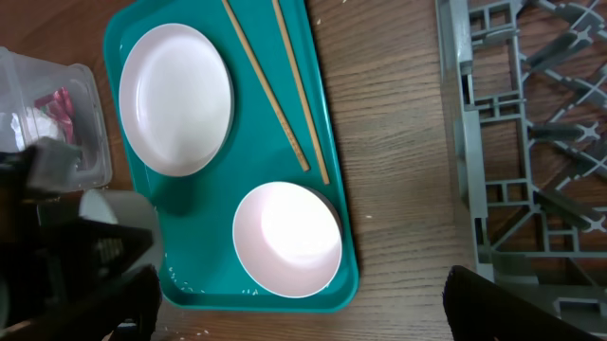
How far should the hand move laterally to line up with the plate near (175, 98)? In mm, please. 164 to the left
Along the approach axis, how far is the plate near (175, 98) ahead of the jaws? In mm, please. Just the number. 325
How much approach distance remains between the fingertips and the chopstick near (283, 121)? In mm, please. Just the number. 256
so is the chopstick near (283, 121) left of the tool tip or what Yep.
